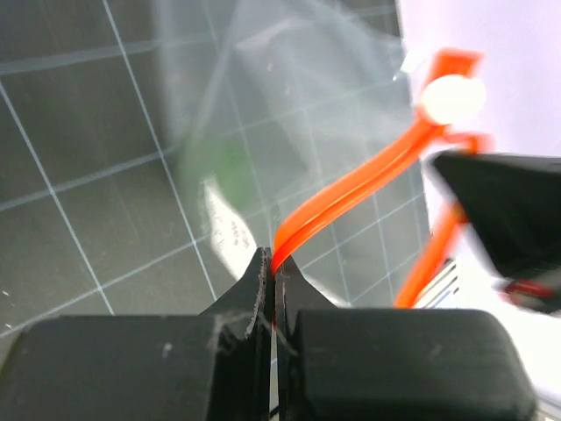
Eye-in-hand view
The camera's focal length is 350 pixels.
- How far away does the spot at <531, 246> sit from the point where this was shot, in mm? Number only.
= 177
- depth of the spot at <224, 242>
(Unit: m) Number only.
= 0.430
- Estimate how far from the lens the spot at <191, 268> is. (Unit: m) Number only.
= 0.409
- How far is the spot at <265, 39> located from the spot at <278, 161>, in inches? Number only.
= 6.0
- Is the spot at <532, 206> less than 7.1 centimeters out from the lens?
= No.
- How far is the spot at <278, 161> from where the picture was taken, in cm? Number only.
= 46.0
